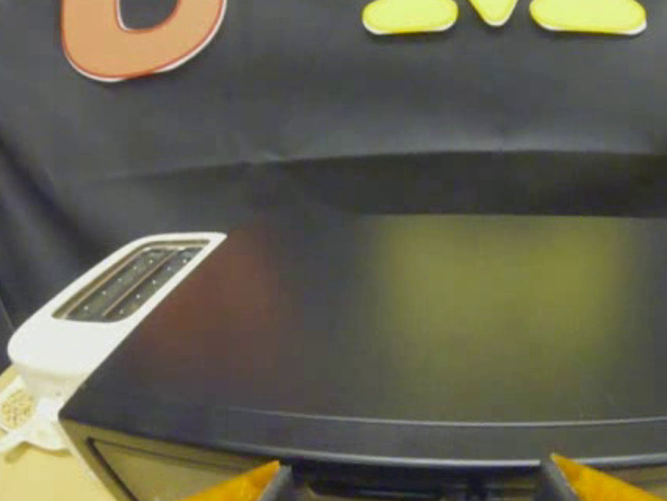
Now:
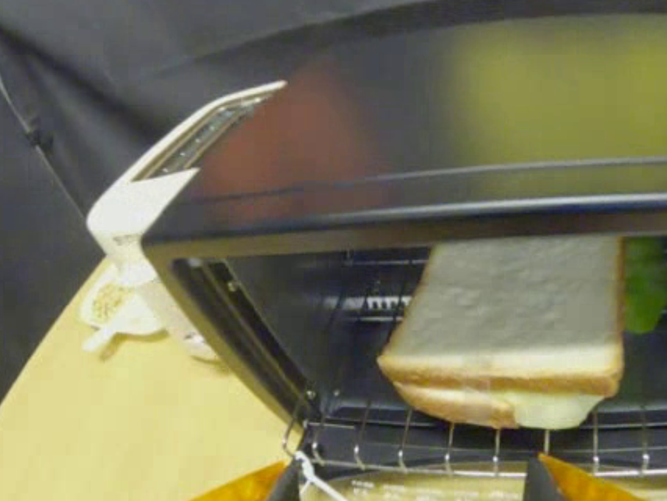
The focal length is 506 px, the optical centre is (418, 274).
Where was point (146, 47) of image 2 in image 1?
[90, 152]
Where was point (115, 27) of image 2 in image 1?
[65, 122]
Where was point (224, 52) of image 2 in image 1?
[161, 175]
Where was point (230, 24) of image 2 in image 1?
[171, 146]
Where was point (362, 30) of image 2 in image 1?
[292, 175]
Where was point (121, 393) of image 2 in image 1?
[25, 499]
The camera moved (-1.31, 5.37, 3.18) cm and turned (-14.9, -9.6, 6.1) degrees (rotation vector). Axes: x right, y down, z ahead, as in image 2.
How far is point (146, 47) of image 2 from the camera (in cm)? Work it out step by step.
Same point in image 1: (90, 152)
Lens distortion: too large to triangulate
Depth ≈ 55.1 cm
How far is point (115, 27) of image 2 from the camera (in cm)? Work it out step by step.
Same point in image 1: (65, 122)
Lens distortion: too large to triangulate
Depth ≈ 52.7 cm
